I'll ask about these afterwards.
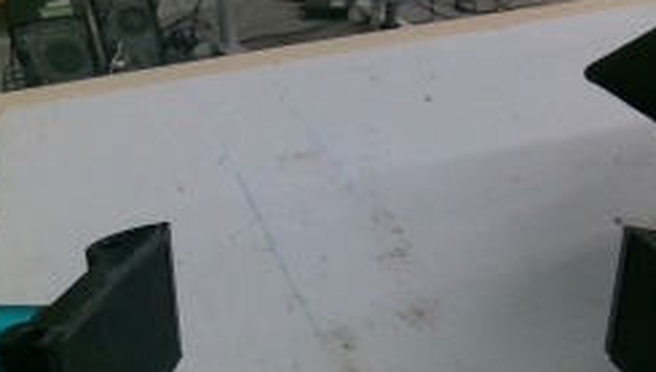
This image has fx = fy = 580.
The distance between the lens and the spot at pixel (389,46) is 47.9 centimetres.
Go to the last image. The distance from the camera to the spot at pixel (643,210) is 30.7 centimetres.
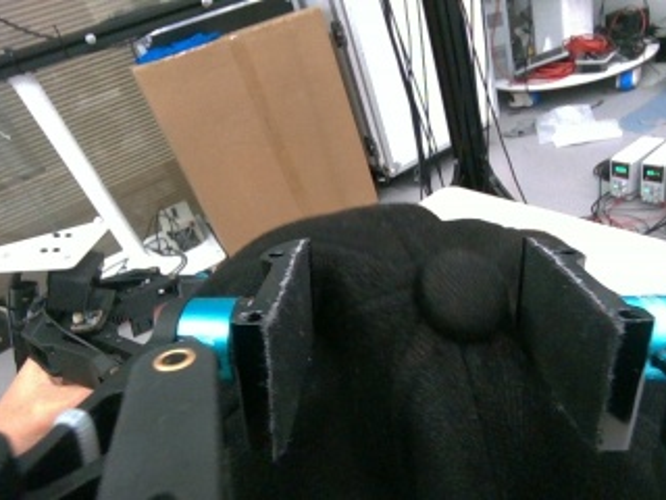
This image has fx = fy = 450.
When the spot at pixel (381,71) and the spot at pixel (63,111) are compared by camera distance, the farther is the spot at pixel (63,111).
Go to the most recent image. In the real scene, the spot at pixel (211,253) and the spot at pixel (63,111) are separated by 96.0 centimetres, point to point.
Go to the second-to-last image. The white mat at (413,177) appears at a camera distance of 33.2 centimetres.
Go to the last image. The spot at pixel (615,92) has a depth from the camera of 236.6 centimetres.
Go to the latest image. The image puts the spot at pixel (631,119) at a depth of 205.7 centimetres.
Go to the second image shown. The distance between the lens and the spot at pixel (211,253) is 216.6 centimetres.
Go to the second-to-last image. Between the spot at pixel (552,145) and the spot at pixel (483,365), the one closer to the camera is the spot at pixel (483,365).
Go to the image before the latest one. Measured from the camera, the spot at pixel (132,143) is 36.7 centimetres away.
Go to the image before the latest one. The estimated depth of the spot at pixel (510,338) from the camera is 24.0 centimetres.
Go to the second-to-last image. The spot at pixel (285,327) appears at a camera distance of 24.7 centimetres.
